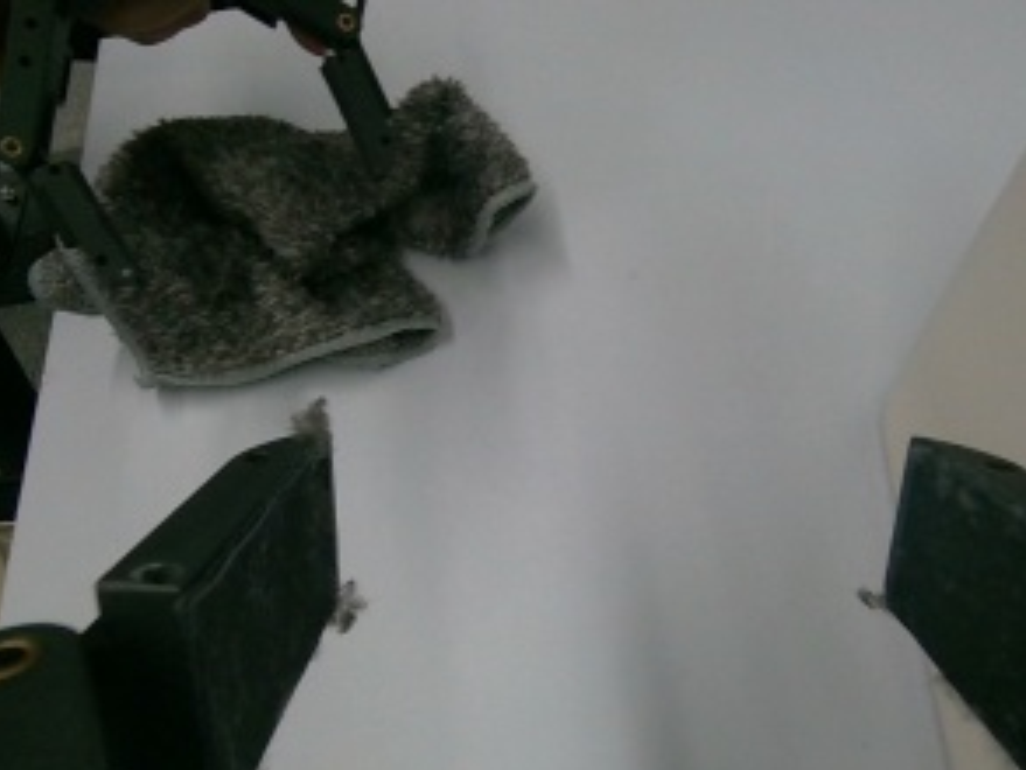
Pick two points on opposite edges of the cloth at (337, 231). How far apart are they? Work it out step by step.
Actual size ≈ 18.8 cm
Edge pixels: (34, 279), (525, 202)
Apparent size = sqrt((525 - 34)^2 + (279 - 202)^2) = 497 px
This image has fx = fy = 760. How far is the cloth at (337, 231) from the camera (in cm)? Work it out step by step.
Depth = focal length * actual size / apparent size = 760 * 18.8 / 497 = 28.7 cm
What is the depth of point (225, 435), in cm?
29.9
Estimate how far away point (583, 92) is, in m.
0.379
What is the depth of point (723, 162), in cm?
35.2
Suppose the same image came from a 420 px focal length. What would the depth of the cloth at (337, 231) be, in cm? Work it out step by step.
Depth = focal length * actual size / apparent size = 420 * 18.8 / 497 = 15.9 cm
